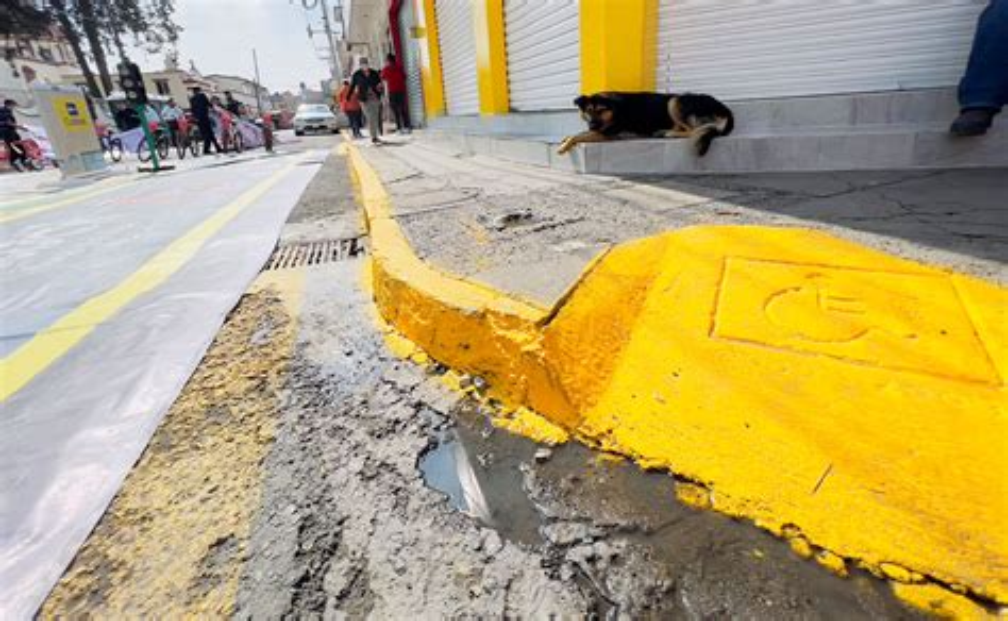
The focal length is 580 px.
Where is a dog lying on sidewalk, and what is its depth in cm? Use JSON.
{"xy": [651, 118], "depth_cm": 290.9}
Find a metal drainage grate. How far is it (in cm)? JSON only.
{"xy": [315, 254], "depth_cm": 235.2}
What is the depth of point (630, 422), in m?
1.149
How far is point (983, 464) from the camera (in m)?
0.987
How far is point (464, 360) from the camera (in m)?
1.371
